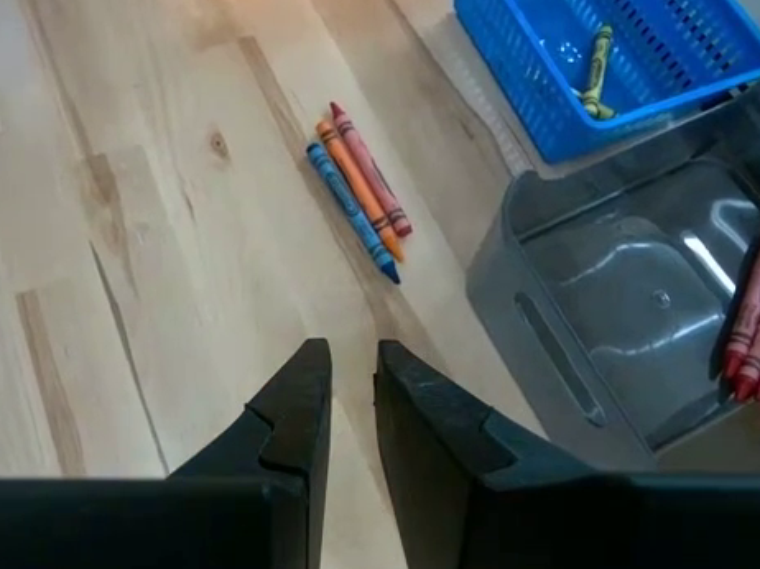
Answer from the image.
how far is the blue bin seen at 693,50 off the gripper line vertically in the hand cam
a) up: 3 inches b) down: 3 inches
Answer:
a
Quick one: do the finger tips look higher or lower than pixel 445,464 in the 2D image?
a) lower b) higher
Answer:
b
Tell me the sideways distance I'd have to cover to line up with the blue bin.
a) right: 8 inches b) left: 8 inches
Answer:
a
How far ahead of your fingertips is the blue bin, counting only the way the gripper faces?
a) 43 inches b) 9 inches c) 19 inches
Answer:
b
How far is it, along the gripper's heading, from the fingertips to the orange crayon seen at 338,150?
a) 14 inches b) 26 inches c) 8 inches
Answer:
c
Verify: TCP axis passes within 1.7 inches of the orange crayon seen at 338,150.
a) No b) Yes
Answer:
b
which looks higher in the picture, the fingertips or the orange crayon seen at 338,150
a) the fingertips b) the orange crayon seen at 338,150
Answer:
b
